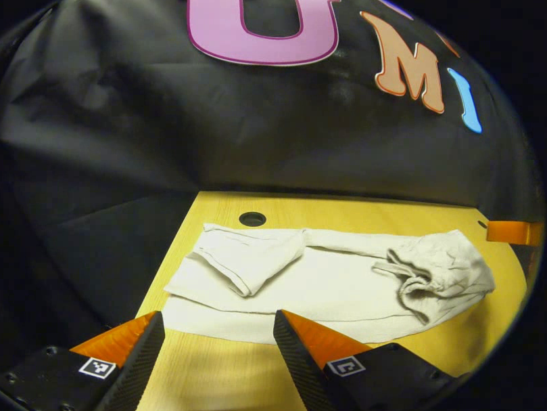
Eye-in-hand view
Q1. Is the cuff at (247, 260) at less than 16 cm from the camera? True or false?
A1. False.

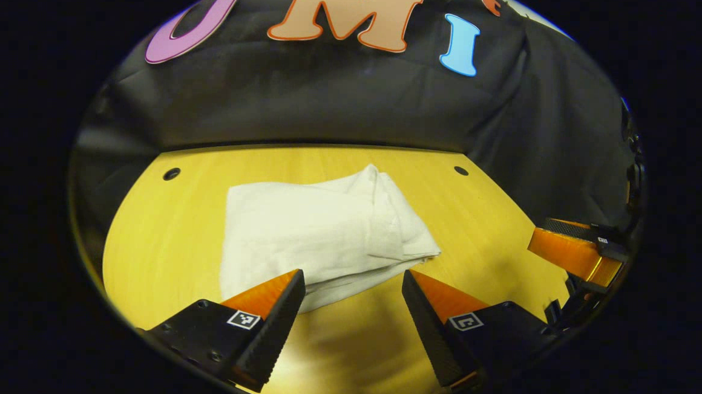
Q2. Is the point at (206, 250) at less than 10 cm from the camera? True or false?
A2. False.

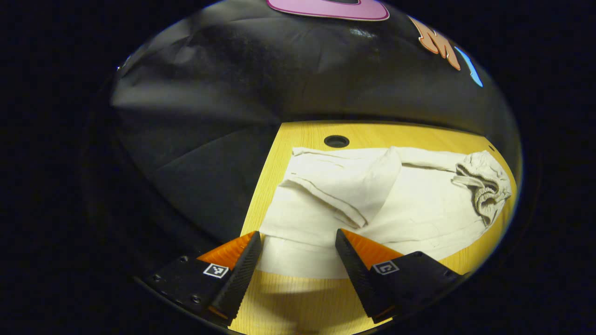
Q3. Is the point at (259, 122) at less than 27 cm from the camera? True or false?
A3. False.

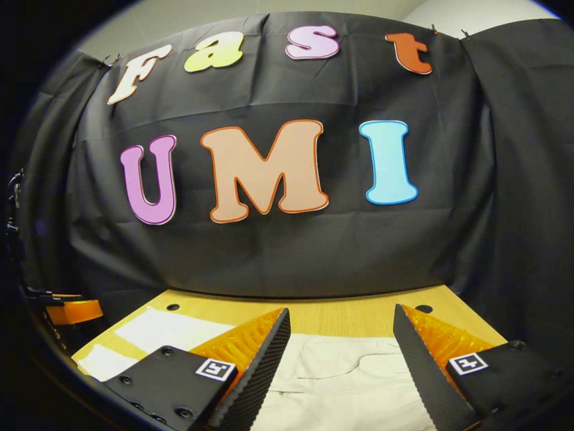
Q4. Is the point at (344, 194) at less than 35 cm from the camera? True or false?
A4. False.

